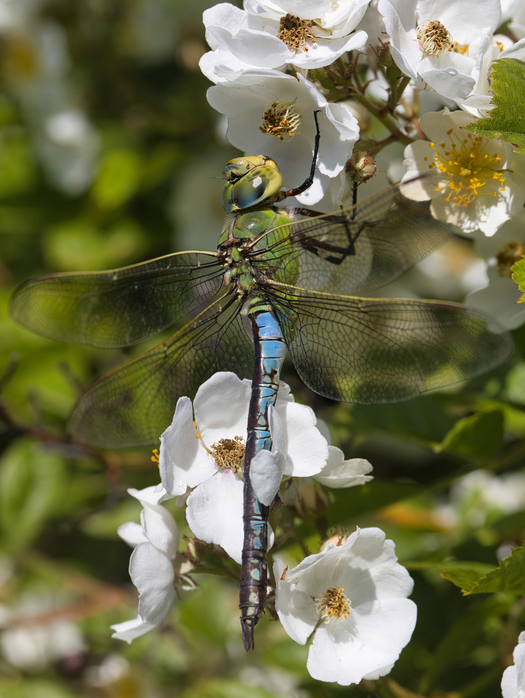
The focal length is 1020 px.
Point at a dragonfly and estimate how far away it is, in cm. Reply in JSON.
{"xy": [266, 324], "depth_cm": 17.8}
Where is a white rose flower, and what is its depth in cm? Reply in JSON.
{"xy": [224, 455], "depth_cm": 15.8}
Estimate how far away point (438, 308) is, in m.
0.175
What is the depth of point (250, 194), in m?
0.177
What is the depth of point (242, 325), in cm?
18.3
